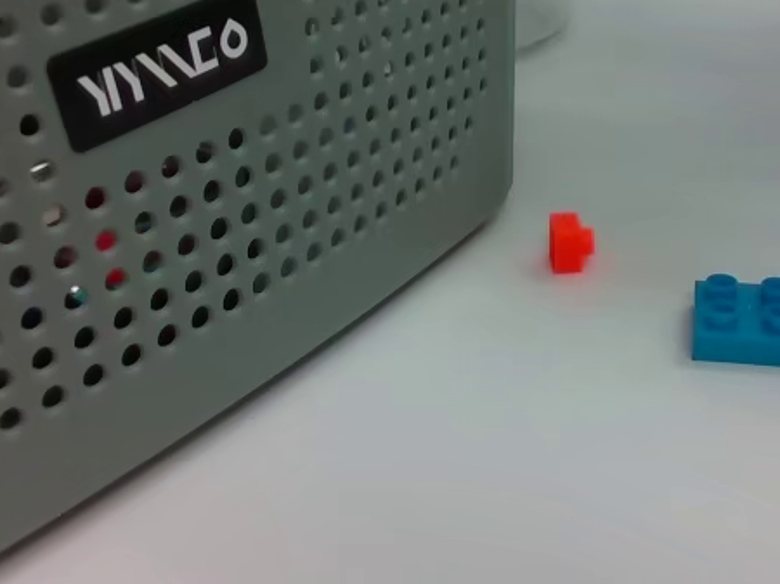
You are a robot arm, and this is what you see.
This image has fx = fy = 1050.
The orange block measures 0.016m across.
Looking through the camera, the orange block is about 0.351m away.
